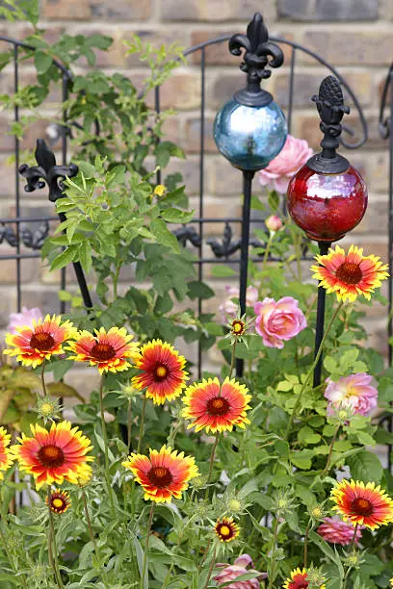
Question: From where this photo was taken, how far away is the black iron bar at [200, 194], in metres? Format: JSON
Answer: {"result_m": 2.56}

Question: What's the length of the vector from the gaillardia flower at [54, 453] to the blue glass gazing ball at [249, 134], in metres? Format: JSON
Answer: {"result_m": 0.60}

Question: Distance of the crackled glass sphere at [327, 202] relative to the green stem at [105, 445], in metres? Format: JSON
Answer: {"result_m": 0.43}

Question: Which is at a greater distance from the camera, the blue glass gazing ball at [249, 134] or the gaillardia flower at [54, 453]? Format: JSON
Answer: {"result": "blue glass gazing ball"}

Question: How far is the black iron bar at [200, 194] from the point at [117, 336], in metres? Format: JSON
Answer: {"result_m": 0.87}

